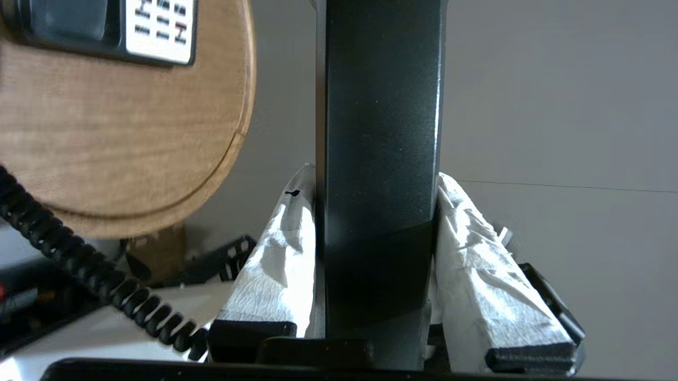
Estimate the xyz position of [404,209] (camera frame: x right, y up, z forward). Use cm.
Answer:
(2.2, -0.4, 11.1)

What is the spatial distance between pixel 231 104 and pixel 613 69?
785mm

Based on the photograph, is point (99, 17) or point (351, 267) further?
point (99, 17)

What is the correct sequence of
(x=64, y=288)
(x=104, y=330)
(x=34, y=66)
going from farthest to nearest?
(x=64, y=288) → (x=104, y=330) → (x=34, y=66)

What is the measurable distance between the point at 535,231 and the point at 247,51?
74.5 cm

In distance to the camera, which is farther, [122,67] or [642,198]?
[642,198]

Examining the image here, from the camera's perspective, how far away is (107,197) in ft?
1.021

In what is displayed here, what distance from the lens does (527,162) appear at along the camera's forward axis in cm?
79.5

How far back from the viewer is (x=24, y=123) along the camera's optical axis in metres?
0.246

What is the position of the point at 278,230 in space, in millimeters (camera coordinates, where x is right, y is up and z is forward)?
(-18, -10, 101)

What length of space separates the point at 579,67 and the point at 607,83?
67 millimetres

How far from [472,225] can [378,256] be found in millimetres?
31

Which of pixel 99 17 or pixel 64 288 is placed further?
pixel 64 288

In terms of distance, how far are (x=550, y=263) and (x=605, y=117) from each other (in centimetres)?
35.1

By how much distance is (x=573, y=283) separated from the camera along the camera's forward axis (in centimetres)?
81.0

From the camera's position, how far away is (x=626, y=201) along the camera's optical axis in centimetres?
75.2

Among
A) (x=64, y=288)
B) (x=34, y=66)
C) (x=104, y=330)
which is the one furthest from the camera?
(x=64, y=288)

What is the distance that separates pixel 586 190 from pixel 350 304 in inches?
33.95

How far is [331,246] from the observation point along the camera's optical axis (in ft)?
0.367

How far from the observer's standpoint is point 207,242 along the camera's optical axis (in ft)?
3.772

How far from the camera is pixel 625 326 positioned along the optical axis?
0.792 m

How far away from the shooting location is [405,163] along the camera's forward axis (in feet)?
0.356

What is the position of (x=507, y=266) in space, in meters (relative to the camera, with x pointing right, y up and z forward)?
(0.044, -0.018, 0.088)
